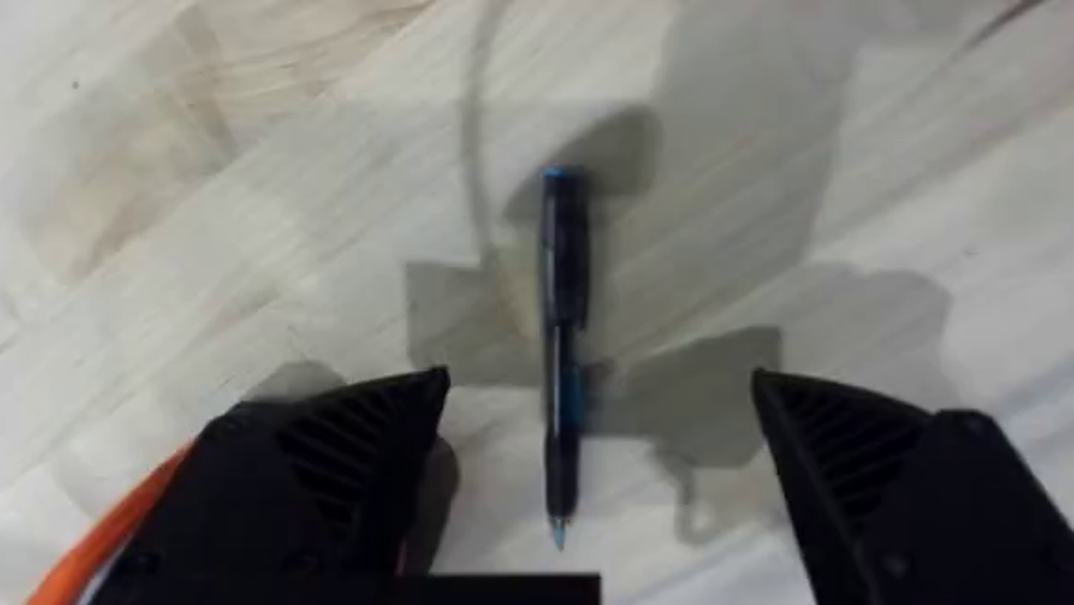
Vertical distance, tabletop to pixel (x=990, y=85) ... 0.000 metres
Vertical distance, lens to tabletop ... 0.235 metres
